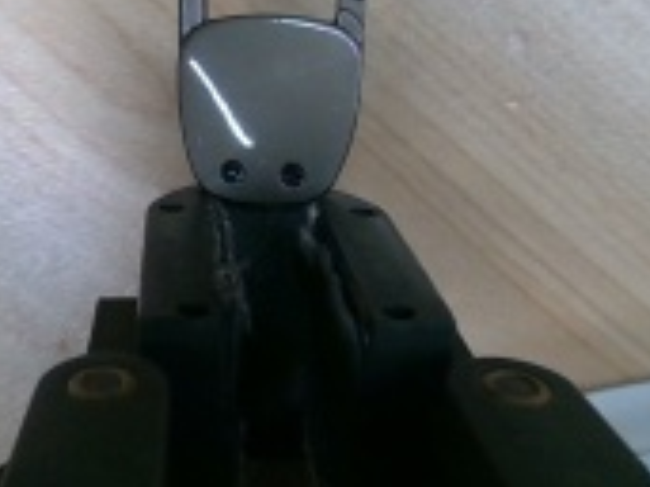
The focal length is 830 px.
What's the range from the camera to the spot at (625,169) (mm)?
129 millimetres from the camera.

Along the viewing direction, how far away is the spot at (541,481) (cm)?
Close to 6.5 centimetres.

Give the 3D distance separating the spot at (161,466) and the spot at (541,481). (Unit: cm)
Best guess: 2.9 centimetres.

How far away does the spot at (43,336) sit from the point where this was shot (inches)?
Looks like 4.9 inches.

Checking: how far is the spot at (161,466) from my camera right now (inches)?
Depth: 2.5 inches.

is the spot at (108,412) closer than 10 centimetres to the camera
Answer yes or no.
yes

